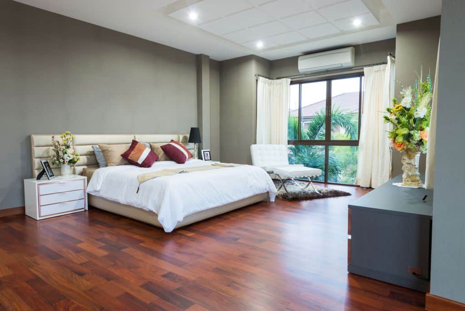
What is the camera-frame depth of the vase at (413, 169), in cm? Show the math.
Edges: (412, 152), (412, 187)
Physical span across the line of sight ≈ 33.2 cm
Span in pixels = 187 - 152 = 35 px
Focal length ≈ 290 px
Distance = focal length × physical span / span in pixels = 290 × 33.2 / 35 = 275.1 cm
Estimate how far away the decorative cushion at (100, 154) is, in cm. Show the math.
Edges: (95, 145), (103, 167)
Physical span across the line of sight ≈ 35.3 cm
Span in pixels = √((103 - 95)² + (167 - 145)²) = 23 px
Distance = focal length × physical span / span in pixels = 290 × 35.3 / 23 = 445.1 cm
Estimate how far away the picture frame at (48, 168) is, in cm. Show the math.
Edges: (43, 159), (51, 179)
Physical span across the line of sight ≈ 27.6 cm
Span in pixels = √((51 - 43)² + (179 - 159)²) = 22 px
Distance = focal length × physical span / span in pixels = 290 × 27.6 / 22 = 363.8 cm
